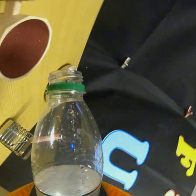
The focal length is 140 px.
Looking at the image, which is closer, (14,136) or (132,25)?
(14,136)

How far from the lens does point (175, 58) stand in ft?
2.758

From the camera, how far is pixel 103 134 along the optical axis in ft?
2.314

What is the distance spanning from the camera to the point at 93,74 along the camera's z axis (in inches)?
38.37

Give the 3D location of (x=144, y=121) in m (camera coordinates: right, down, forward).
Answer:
(0.303, 0.161, 0.877)

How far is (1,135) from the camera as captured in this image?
29.8 centimetres

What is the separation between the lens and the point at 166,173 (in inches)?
28.40

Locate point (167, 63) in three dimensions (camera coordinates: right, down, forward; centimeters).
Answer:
(48.7, -29.0, 89.3)

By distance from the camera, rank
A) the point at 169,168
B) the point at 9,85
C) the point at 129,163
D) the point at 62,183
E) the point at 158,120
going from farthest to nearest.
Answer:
the point at 158,120
the point at 169,168
the point at 129,163
the point at 9,85
the point at 62,183

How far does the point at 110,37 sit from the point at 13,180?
107.6cm

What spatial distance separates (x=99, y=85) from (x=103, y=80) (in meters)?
0.062

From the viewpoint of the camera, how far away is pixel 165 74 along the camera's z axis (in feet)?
3.149

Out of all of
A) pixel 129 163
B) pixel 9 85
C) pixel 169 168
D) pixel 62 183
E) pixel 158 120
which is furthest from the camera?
pixel 158 120

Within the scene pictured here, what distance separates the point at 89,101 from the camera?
2.663 feet

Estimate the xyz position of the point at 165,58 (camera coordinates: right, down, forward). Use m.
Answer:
(0.465, -0.324, 0.873)

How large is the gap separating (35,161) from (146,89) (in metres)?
1.066

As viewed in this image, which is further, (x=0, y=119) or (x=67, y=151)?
(x=0, y=119)

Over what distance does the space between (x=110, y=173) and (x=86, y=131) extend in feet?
2.037

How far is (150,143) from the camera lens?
793 millimetres

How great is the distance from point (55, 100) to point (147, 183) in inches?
31.99

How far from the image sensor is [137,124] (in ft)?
2.742

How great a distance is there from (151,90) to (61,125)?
1.066m

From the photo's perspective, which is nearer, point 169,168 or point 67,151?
point 67,151
